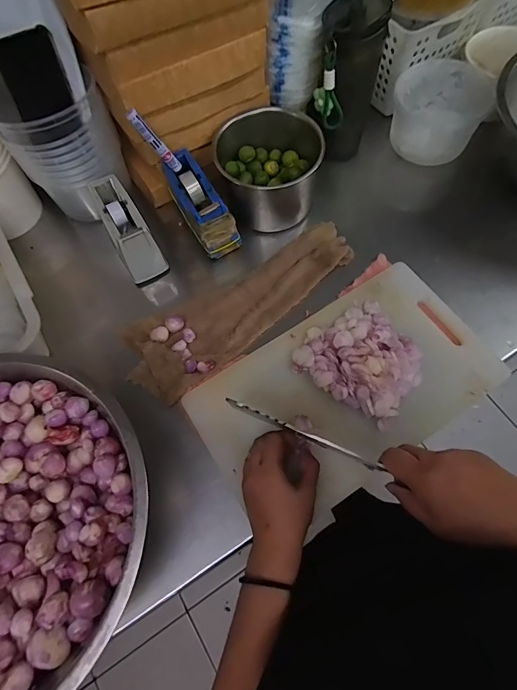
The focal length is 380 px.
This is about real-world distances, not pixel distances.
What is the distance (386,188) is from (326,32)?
0.939ft

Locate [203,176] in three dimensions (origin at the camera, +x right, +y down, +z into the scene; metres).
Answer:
(-0.079, -0.242, 0.545)

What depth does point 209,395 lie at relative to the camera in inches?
18.79

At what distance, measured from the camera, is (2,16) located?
0.495m

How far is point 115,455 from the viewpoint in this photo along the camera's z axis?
0.398 metres

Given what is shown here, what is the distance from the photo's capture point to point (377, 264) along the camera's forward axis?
1.842 feet

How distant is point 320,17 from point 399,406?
20.16 inches

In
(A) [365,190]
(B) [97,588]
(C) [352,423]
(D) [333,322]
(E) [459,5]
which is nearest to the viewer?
(B) [97,588]

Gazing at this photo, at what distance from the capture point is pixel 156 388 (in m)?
0.514

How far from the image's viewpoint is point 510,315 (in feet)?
1.726

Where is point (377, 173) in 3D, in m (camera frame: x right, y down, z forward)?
(0.224, -0.321, 0.713)

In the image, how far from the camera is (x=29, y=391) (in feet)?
1.339

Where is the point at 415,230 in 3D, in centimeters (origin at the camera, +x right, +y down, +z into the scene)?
(30.2, -22.0, 73.1)

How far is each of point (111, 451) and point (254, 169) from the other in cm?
46.1

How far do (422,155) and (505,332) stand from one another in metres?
0.321

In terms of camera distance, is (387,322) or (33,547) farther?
(387,322)

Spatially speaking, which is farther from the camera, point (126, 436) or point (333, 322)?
point (333, 322)

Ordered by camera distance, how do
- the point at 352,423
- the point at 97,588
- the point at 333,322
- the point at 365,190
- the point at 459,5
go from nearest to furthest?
the point at 97,588 → the point at 352,423 → the point at 333,322 → the point at 459,5 → the point at 365,190

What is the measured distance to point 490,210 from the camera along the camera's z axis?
0.645 meters

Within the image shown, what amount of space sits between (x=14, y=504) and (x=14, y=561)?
0.051 m

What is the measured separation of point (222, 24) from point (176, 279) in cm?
49.0

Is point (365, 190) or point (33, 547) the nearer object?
point (33, 547)

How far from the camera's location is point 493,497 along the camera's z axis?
0.280 m
